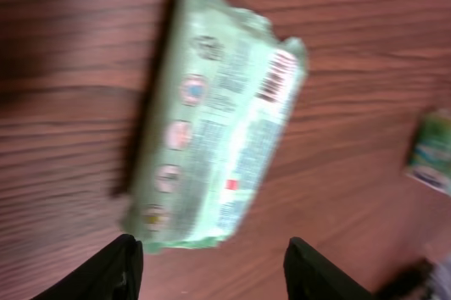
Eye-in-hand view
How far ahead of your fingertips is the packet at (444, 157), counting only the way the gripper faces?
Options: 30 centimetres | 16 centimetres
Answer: 16 centimetres
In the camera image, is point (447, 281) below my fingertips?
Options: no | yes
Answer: yes
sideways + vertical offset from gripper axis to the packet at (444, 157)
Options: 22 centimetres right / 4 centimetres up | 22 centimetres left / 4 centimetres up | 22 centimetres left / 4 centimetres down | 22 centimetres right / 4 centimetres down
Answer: 22 centimetres right / 4 centimetres down
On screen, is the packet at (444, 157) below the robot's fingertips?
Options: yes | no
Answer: no
